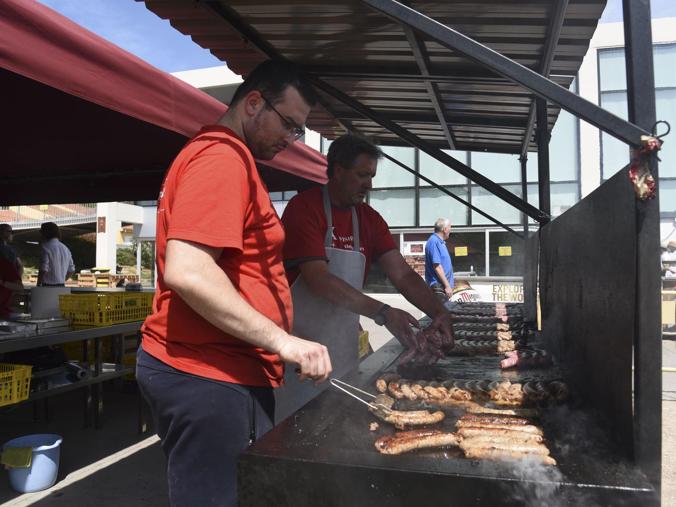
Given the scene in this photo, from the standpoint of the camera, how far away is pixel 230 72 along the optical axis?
69.0 ft

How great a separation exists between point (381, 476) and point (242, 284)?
763mm

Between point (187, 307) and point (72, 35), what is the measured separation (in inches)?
75.2

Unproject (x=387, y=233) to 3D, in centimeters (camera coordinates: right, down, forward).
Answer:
(36, -15, 356)

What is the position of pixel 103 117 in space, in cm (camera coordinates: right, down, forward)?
(-191, -111, 403)

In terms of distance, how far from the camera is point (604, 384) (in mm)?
1729

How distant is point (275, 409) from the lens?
7.79ft

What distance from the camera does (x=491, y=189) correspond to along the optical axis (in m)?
3.88

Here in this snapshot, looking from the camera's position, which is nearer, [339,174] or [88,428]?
[339,174]

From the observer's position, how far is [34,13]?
244 cm

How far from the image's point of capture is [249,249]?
172 centimetres

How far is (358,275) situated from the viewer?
3.04m

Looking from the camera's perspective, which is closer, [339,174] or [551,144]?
[339,174]

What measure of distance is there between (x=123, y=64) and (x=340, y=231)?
168cm

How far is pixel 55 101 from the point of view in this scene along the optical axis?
3714 mm

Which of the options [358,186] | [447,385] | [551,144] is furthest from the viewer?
[551,144]

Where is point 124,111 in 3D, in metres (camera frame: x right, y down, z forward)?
(-1.31, -0.87, 3.05)

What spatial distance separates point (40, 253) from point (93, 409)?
4458mm

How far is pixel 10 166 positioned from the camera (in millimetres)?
6008

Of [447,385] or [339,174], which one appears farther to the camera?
[339,174]

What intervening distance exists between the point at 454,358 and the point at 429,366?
0.54 m

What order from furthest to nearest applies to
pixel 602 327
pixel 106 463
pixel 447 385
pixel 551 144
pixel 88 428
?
1. pixel 551 144
2. pixel 88 428
3. pixel 106 463
4. pixel 447 385
5. pixel 602 327

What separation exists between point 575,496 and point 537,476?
10 centimetres
